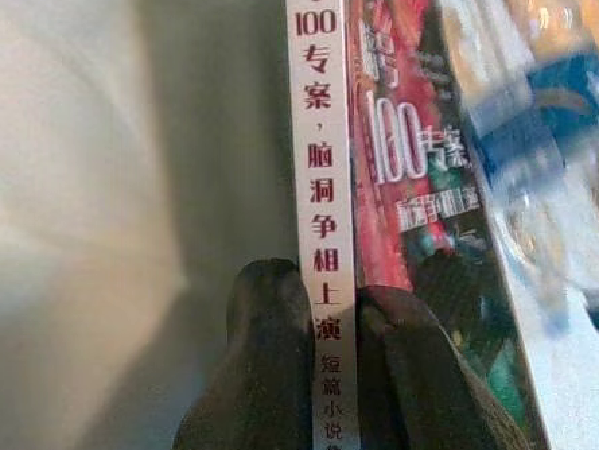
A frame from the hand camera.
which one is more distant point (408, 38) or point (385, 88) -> Point (408, 38)
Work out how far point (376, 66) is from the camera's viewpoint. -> 6.2 in
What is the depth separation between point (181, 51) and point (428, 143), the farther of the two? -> 1.7 in
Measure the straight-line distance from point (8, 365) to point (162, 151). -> 2.2 in
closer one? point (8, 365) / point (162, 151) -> Point (8, 365)
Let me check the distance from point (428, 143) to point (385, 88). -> 1.1 in
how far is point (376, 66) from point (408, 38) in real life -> 1.4 in
